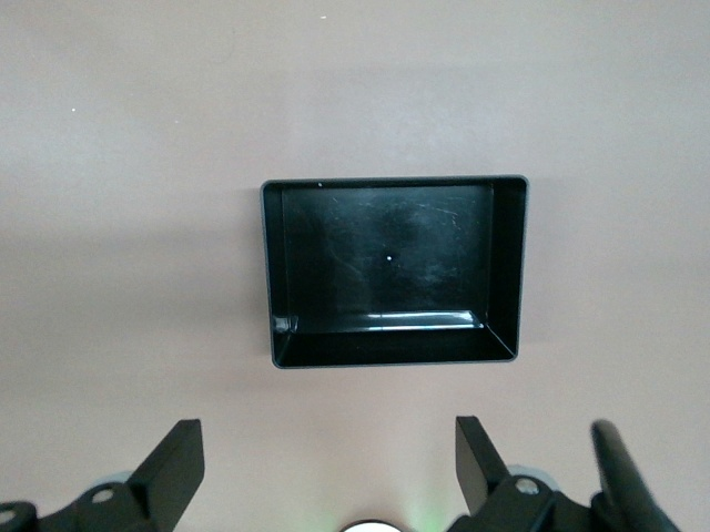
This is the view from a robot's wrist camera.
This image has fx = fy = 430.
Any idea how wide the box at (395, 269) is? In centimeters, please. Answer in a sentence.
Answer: The box at (395, 269) measures 33.1 cm across.
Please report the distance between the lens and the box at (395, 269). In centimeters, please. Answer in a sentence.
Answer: The distance from the camera to the box at (395, 269) is 63.5 cm.
